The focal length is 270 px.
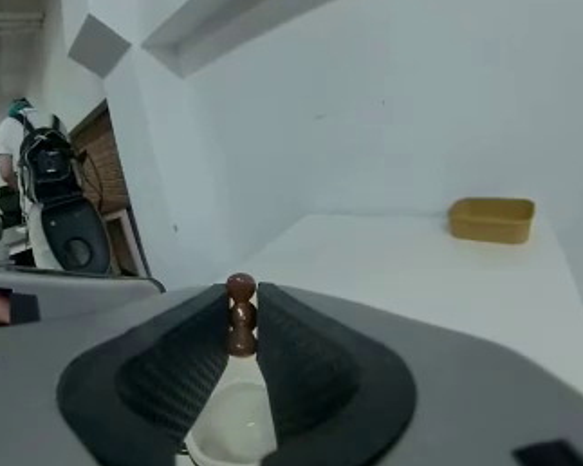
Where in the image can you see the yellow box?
(491,217)

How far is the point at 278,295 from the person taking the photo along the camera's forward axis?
0.377 ft

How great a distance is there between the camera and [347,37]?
1.832 ft

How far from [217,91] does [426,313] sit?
897 millimetres

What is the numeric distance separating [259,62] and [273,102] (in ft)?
0.455

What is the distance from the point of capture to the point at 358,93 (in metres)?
0.616

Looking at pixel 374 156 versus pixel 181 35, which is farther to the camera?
pixel 181 35

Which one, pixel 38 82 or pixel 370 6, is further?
pixel 38 82

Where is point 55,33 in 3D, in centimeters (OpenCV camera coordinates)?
(-212.7, -166.8, 141.3)

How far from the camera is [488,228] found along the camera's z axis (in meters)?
0.484

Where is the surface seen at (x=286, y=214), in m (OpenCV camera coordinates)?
(-0.017, -0.062, 0.917)

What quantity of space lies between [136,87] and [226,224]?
676 millimetres

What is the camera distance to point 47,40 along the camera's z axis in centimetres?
158.6

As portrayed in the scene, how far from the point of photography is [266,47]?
26.84 inches

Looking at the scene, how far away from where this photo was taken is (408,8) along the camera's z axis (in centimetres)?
45.9

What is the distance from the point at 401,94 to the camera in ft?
1.860

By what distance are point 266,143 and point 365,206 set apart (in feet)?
1.203

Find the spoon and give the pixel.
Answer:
(231, 421)

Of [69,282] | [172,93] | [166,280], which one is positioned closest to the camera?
[69,282]
